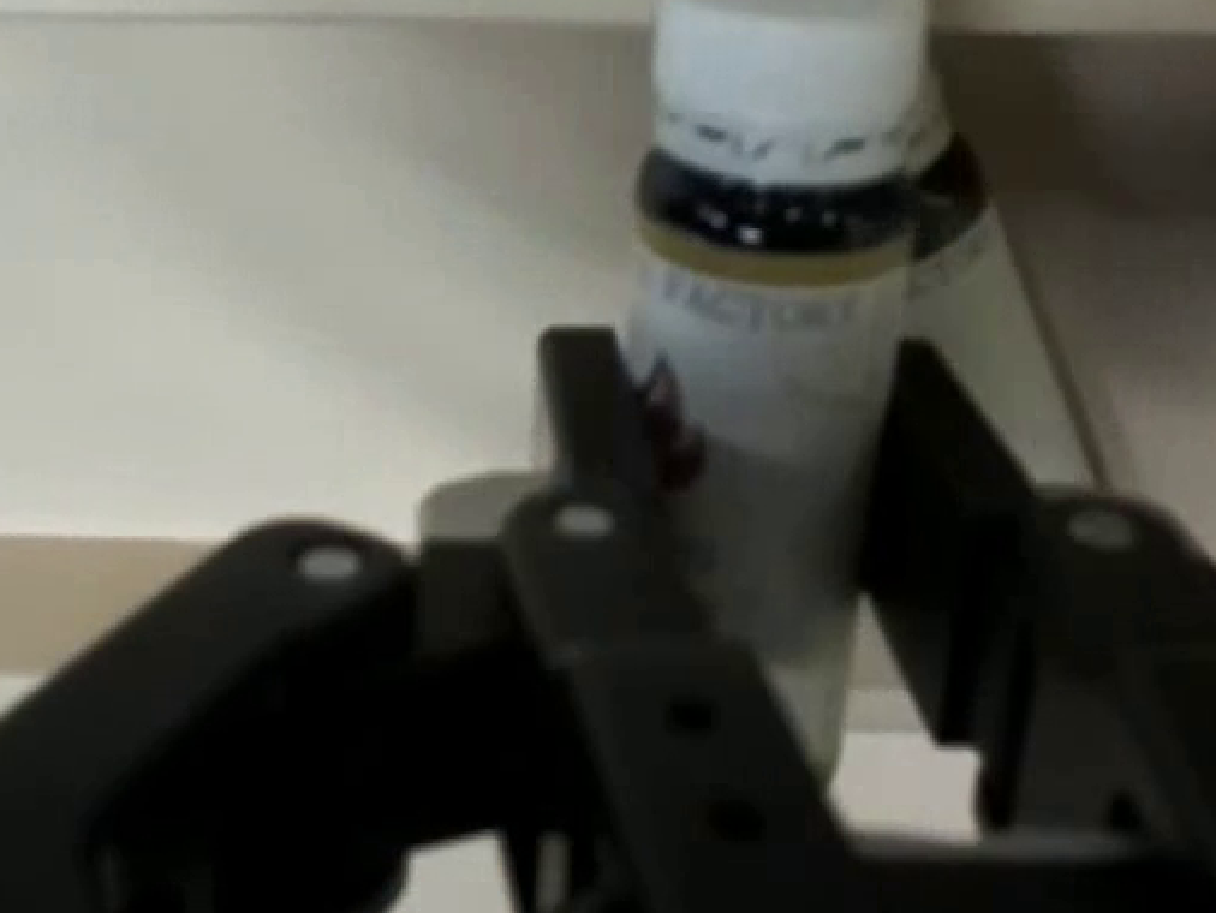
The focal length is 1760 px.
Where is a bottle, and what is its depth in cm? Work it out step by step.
Location: (789, 34)
Opposite edges: (626, 352), (892, 370)
Size in pixels = √((892 - 626)² + (370 - 352)²) = 267 px
Actual size ≈ 2.3 cm
Distance from the camera = focal length × actual size / size in pixels = 1760 × 2.3 / 267 = 15.2 cm
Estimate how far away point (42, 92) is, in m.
0.21
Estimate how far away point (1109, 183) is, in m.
0.21
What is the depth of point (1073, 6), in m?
0.17
